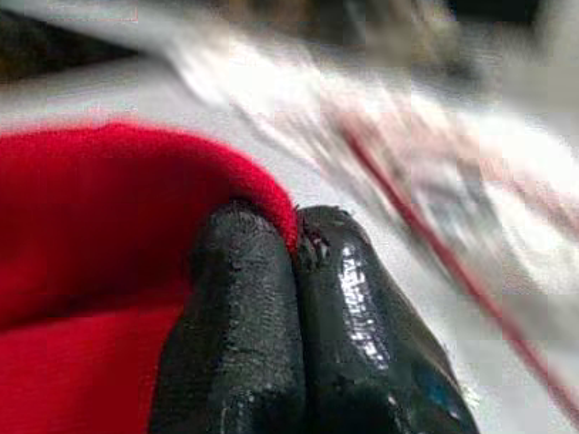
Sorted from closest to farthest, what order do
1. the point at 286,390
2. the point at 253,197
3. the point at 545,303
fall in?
the point at 286,390, the point at 253,197, the point at 545,303

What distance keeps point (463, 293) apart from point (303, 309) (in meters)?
0.365

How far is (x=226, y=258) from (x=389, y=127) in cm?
53.7

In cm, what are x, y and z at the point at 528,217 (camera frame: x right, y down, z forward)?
(17.1, -0.1, 43.4)

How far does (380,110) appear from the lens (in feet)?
2.003

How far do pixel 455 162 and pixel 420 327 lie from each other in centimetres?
49.9

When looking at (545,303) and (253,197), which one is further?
(545,303)

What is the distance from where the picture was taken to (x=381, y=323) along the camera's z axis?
0.064 meters

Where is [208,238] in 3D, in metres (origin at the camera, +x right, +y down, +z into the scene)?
(-0.011, 0.003, 0.077)

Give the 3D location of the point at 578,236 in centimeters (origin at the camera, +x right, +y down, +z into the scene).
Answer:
(21.7, 1.4, 46.0)

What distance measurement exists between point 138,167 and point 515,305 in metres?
0.373

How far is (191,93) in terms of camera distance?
2.329 ft

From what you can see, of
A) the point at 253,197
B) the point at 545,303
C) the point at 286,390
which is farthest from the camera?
the point at 545,303

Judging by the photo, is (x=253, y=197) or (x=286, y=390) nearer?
(x=286, y=390)

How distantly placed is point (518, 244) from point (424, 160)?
159 mm

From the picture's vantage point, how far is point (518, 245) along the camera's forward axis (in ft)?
1.310

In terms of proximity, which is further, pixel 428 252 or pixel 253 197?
pixel 428 252

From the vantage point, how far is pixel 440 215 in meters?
0.430

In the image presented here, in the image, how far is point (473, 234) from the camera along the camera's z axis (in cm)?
40.2

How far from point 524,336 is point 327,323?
35.5 cm

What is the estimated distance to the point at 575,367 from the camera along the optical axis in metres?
0.367

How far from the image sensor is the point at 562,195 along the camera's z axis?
500 millimetres

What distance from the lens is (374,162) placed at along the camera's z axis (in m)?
0.547
